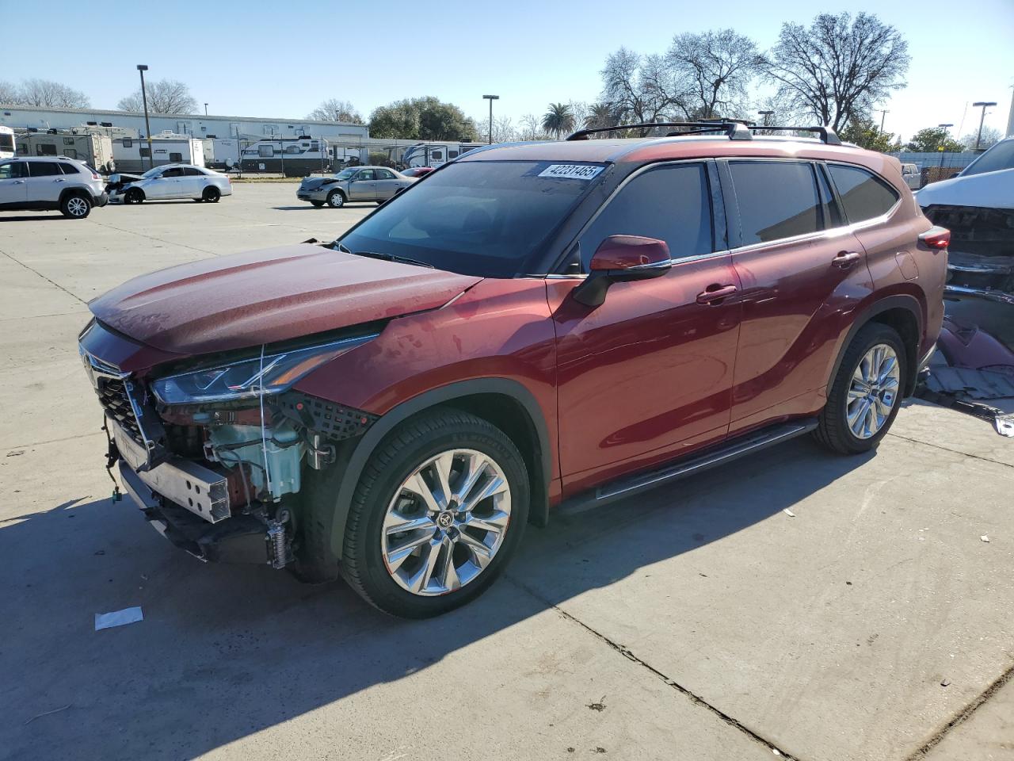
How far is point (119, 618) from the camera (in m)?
3.133
